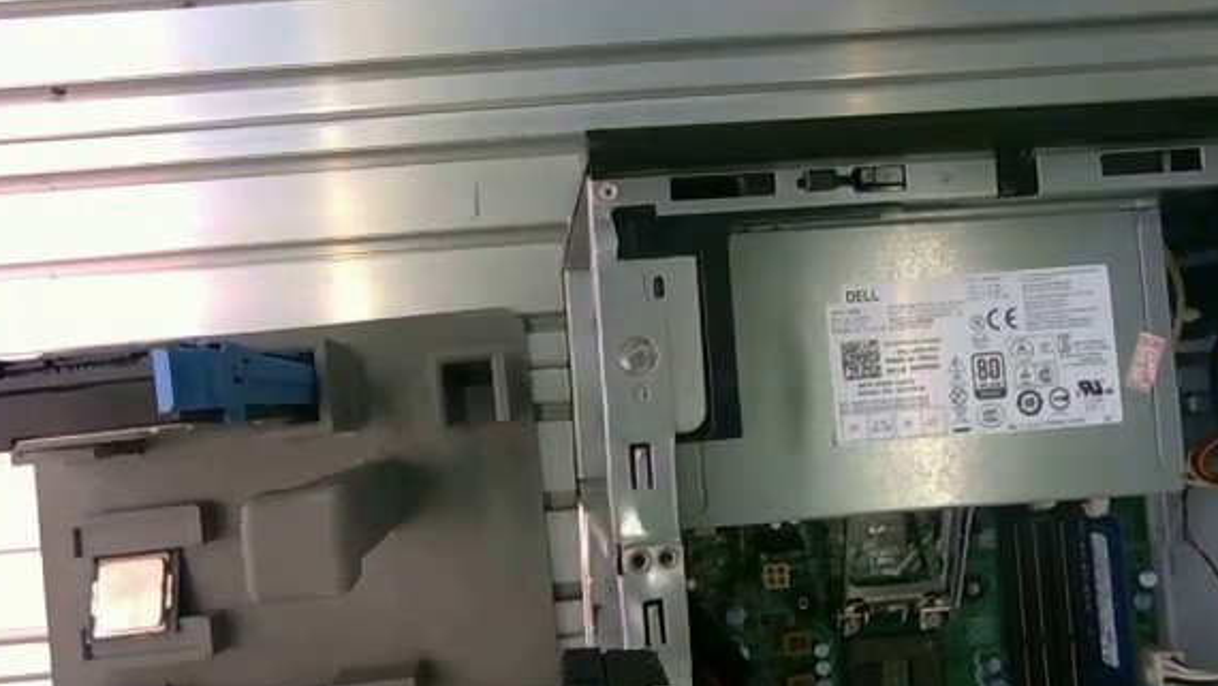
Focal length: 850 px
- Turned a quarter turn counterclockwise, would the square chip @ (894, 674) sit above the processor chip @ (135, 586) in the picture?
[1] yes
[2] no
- [1]
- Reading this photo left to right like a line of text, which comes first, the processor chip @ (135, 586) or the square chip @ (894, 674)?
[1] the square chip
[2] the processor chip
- [2]
